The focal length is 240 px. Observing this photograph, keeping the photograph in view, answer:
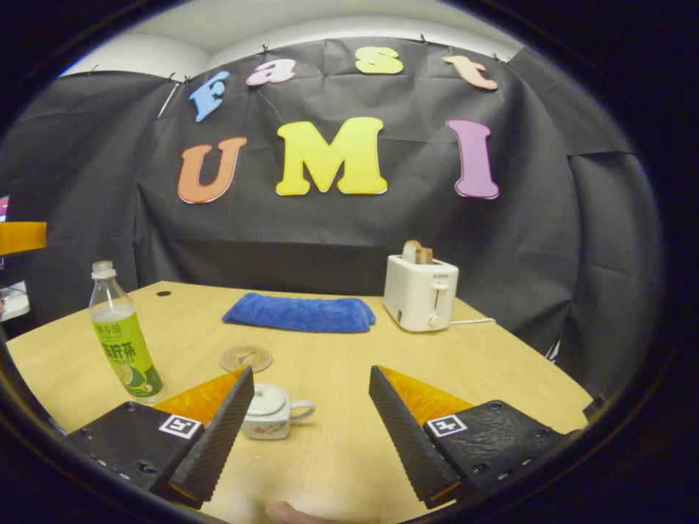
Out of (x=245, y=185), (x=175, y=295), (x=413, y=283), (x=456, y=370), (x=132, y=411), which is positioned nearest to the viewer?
(x=132, y=411)

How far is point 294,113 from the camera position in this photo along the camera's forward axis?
0.683 metres

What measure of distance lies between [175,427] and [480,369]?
17.46 inches

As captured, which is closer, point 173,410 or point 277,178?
point 173,410

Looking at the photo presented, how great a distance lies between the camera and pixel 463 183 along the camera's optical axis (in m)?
0.631

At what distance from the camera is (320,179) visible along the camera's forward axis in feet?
2.317

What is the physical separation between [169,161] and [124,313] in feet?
3.145

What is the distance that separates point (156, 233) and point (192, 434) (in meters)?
1.055

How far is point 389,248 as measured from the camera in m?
0.710

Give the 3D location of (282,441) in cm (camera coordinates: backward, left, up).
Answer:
(-17.8, 6.1, -21.5)

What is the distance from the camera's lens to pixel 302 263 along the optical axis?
2.458ft

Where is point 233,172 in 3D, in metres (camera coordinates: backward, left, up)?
(-0.725, 0.389, 0.375)

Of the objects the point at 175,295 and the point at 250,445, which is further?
the point at 175,295

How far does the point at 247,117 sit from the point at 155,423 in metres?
1.006

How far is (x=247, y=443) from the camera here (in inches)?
6.43

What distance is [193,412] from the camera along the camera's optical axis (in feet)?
0.220

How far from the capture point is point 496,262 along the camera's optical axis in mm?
667

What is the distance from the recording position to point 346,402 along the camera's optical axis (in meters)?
0.265

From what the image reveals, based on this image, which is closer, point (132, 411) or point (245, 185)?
point (132, 411)

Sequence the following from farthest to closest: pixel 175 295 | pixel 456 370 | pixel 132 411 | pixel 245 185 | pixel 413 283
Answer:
1. pixel 245 185
2. pixel 175 295
3. pixel 413 283
4. pixel 456 370
5. pixel 132 411

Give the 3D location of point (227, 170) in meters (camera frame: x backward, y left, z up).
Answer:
(-0.724, 0.413, 0.386)

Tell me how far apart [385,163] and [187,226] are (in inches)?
28.72

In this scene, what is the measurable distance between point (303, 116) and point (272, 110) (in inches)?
5.20
